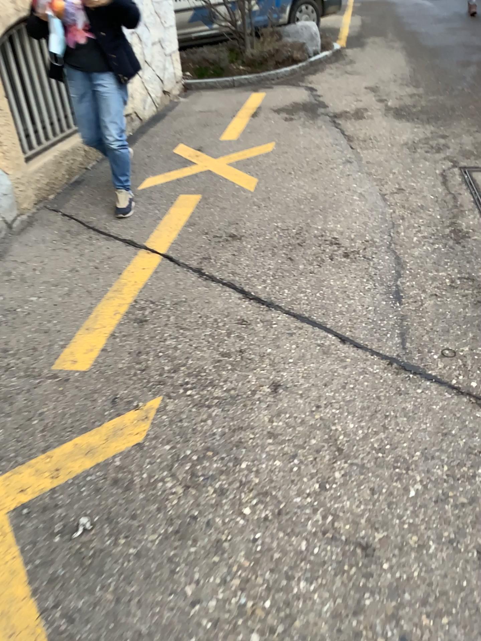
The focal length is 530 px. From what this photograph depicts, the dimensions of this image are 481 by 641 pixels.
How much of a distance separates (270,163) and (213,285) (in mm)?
1723

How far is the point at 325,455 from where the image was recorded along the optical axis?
5.21ft

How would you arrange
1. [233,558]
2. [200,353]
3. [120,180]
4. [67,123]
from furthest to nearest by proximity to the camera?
[67,123] > [120,180] > [200,353] > [233,558]

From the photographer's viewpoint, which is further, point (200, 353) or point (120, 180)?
point (120, 180)

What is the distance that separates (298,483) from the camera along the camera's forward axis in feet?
4.94

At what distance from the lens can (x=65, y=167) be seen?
12.4ft

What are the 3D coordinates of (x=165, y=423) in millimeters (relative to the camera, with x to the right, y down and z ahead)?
(-244, 362, 1744)

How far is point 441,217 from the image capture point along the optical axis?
2.91 metres

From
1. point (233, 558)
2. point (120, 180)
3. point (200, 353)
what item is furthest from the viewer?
point (120, 180)

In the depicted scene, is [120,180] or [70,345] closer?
[70,345]

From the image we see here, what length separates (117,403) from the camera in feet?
6.02

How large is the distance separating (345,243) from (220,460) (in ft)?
5.07

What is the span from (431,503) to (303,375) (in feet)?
2.05

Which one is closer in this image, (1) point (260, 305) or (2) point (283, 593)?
(2) point (283, 593)

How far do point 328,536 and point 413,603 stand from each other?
0.25 m

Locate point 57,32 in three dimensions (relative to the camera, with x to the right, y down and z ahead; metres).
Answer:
(-0.97, -1.51, 2.84)

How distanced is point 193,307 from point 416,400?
3.33 ft

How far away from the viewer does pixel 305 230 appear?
9.53 ft

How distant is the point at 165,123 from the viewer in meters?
4.97

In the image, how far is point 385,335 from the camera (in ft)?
6.81

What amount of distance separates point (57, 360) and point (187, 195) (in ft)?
5.61

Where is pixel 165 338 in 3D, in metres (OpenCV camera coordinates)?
(-0.30, 0.10, 2.14)

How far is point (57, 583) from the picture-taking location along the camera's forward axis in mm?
1312
